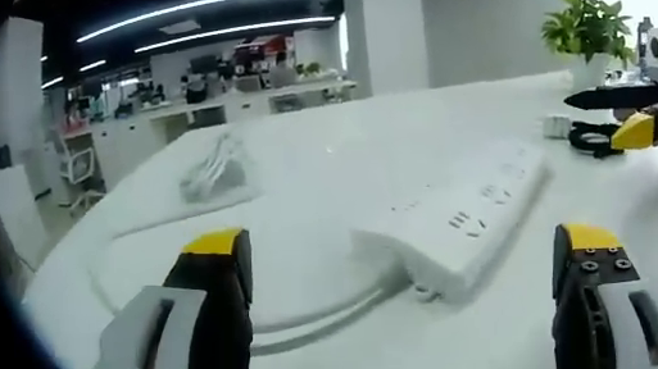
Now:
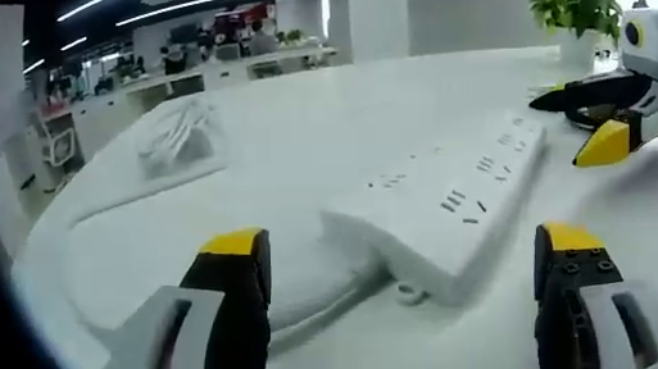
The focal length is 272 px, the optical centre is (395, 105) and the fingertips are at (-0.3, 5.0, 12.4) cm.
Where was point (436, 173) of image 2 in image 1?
[447, 198]
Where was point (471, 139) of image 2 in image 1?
[481, 166]
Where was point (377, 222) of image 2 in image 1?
[398, 235]
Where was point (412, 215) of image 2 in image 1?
[426, 230]
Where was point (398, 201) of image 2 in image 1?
[415, 220]
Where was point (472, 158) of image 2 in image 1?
[480, 184]
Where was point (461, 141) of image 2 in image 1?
[472, 169]
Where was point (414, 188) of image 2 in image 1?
[429, 210]
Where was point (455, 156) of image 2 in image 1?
[466, 182]
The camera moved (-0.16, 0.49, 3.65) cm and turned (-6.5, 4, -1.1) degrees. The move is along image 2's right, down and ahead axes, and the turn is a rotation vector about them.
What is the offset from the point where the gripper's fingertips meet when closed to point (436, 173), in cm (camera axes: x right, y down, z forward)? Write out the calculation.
Match in image 1: (447, 198)
Lens distortion: too large to triangulate
Depth by eye ≈ 17.5 cm
Right of the camera = (x - centre x) * depth / focal length = (436 - 395) * 17.5 / 272 = 2.6 cm
Down from the camera = (y - centre y) * depth / focal length = (173 - 105) * 17.5 / 272 = 4.4 cm
From the fingertips = (right, down, depth) - fingertips = (2.6, 4.4, 17.5) - (-0.3, 5.0, 12.4) = (2.9, -0.6, 5.1) cm
Would closing now pinch that exact spot? no
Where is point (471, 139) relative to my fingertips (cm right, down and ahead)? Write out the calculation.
Match in image 1: (481, 166)
Lens distortion: too large to triangulate
Depth by eye ≈ 21.9 cm
Right of the camera ≈ 6.3 cm
Down from the camera ≈ 2.8 cm
From the fingertips = (right, down, depth) - fingertips = (6.3, 2.8, 21.9) - (-0.3, 5.0, 12.4) = (6.6, -2.2, 9.5) cm
Would closing now pinch that exact spot? no
